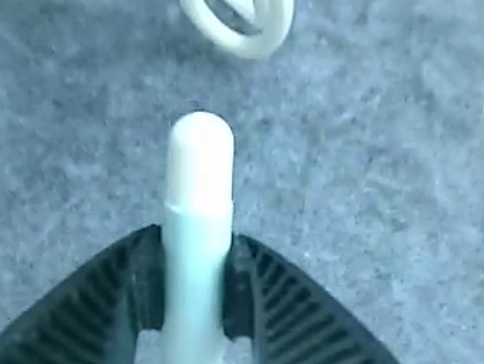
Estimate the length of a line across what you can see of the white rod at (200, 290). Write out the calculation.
Physical size ≈ 1.0 cm
Edges: (166, 289), (220, 291)
Size in pixels = sqrt((220 - 166)^2 + (291 - 289)^2) = 54 px
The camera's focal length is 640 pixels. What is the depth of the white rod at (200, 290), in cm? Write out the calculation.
Depth = focal length * physical size / size in pixels = 640 * 1.0 / 54 = 11.9 cm
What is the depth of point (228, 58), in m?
0.20
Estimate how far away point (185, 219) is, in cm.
11.8
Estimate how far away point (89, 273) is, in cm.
11.2
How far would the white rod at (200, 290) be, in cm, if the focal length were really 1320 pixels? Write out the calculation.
Depth = focal length * physical size / size in pixels = 1320 * 1.0 / 54 = 24.4 cm
